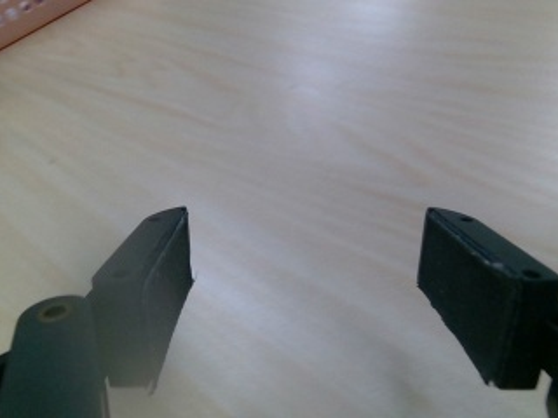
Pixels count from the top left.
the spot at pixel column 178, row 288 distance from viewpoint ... 9 cm
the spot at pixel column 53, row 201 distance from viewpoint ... 21 cm
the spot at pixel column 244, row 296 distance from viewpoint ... 16 cm
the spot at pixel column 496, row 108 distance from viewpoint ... 21 cm
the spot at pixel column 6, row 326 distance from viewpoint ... 17 cm
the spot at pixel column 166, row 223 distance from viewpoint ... 9 cm
